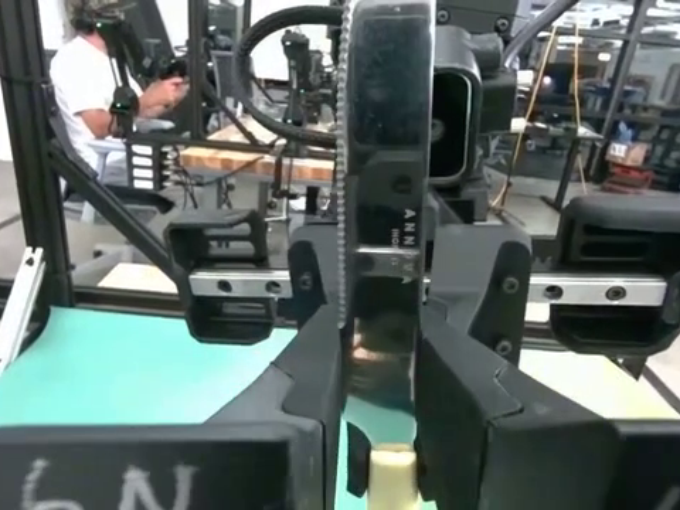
Input: Tell me the distance between the camera and the table at pixel x=159, y=371.
Output: Approx. 52.4cm
Input: Say the depth of the silver blade at pixel x=378, y=333.
Output: Approx. 9.7cm
Input: distance from the table at pixel x=159, y=371 to the silver blade at pixel x=378, y=333?
Output: Approx. 49.2cm
